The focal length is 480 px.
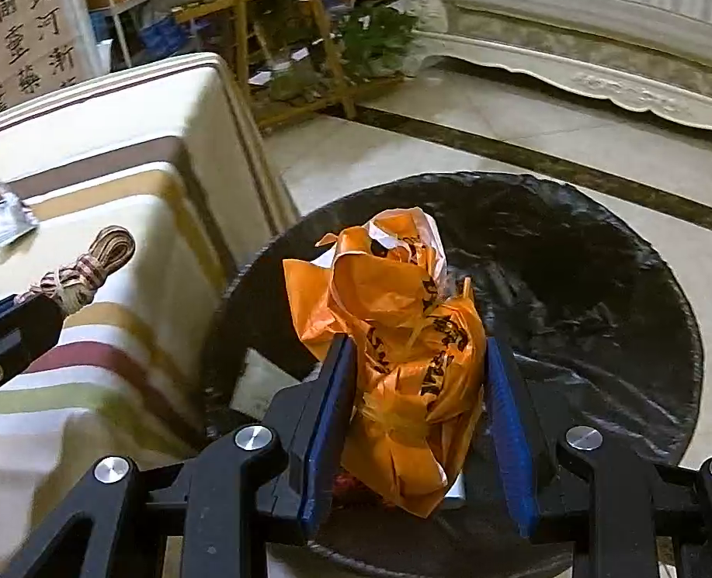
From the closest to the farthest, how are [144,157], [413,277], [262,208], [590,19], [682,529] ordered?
[682,529], [413,277], [144,157], [262,208], [590,19]

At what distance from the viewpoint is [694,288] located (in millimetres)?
867

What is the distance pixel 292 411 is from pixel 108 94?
1.307 ft

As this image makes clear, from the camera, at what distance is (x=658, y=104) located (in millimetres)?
1158

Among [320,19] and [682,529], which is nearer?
[682,529]

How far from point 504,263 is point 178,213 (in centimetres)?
23.5

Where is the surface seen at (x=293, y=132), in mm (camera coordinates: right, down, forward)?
(-210, -496, 1471)

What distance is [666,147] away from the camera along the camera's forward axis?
1.18 meters

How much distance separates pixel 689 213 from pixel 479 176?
1.02 meters

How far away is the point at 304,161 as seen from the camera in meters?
1.35

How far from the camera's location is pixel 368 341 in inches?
4.55

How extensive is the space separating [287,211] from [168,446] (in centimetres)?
36.0

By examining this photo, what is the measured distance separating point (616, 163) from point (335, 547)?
131.8 cm

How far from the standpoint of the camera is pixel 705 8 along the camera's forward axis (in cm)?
87.1

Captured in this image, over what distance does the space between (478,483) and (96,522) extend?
0.731ft

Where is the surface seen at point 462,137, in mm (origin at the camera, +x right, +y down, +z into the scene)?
(310, -446, 1337)

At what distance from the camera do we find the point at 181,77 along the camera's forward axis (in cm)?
35.9

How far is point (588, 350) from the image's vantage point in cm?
30.7

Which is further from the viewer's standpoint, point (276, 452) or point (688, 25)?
point (688, 25)

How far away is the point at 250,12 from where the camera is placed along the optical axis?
46.22 inches

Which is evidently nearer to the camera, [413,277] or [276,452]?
[276,452]

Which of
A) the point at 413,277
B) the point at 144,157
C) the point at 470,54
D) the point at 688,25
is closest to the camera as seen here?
the point at 413,277

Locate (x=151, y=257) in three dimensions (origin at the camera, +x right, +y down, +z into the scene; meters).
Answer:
(-0.102, -0.013, 0.223)
